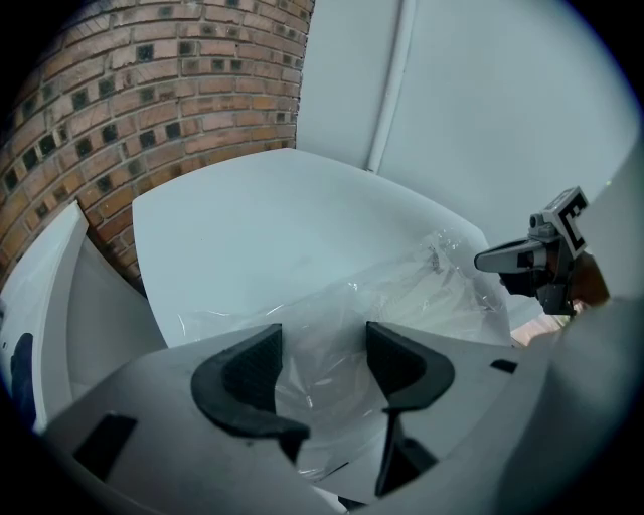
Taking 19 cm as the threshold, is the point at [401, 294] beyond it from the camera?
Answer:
no
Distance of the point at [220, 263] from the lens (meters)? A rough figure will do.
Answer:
0.16
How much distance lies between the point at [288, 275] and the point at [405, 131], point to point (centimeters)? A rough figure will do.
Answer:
57
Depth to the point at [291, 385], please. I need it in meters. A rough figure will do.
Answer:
0.09
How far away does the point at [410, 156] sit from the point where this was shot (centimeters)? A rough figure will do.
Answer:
42
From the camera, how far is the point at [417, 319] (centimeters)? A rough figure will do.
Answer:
12
